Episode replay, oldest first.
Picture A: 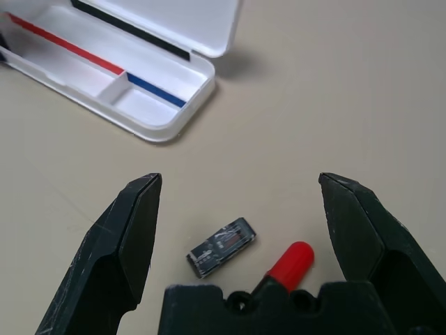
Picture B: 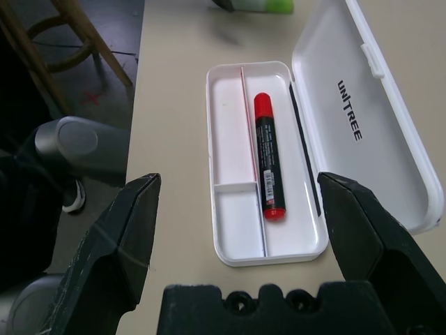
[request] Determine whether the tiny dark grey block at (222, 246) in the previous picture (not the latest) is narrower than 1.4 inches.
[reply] yes
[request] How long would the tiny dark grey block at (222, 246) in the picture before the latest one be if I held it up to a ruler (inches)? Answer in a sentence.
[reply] The true length of the tiny dark grey block at (222, 246) in the picture before the latest one, not its pixel size, is 1.7 inches.
